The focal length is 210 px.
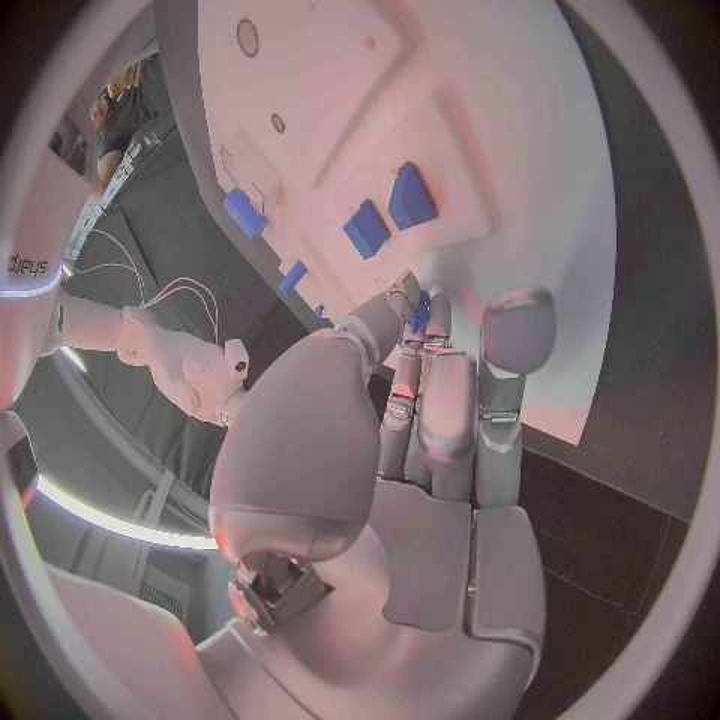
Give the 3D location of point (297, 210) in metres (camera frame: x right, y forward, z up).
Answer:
(-0.067, 0.175, 0.121)

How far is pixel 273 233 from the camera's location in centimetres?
26.1

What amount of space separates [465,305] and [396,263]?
0.182 ft

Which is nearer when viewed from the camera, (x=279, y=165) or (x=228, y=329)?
(x=279, y=165)

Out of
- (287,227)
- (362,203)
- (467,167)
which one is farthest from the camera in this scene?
(287,227)

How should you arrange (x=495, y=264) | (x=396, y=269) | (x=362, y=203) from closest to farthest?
(x=495, y=264) → (x=362, y=203) → (x=396, y=269)

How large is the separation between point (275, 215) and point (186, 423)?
4.474 feet

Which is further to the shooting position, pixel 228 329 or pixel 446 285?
pixel 228 329

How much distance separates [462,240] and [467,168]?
0.028 meters

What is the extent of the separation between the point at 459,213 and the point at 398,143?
0.122ft

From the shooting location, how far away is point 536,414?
0.137m

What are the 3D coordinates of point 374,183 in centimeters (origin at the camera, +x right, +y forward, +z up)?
(0.5, 9.4, 7.7)

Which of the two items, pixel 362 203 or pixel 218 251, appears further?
pixel 218 251

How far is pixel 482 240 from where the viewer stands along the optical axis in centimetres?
8.4

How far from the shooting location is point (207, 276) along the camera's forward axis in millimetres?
931

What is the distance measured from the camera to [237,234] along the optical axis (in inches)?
18.98

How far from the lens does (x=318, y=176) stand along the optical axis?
116mm

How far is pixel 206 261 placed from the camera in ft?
2.985

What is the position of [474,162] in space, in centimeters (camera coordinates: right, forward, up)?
(4.5, 6.1, 6.5)

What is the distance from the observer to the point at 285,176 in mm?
143

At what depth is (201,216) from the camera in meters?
0.832

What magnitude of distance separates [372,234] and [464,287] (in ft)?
0.198

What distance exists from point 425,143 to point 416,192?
0.72 inches
